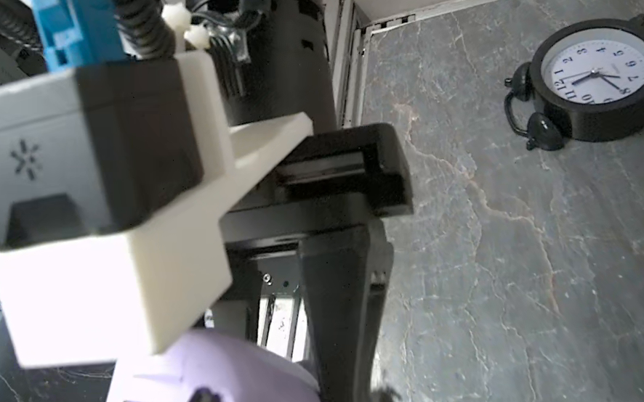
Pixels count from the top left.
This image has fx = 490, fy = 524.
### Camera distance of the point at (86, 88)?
7.2 cm.

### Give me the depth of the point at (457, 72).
54.6 cm.

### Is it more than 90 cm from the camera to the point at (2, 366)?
No.

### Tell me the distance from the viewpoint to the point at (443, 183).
49.0 cm.

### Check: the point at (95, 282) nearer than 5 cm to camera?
No.

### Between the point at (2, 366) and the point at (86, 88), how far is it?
68.9 cm.

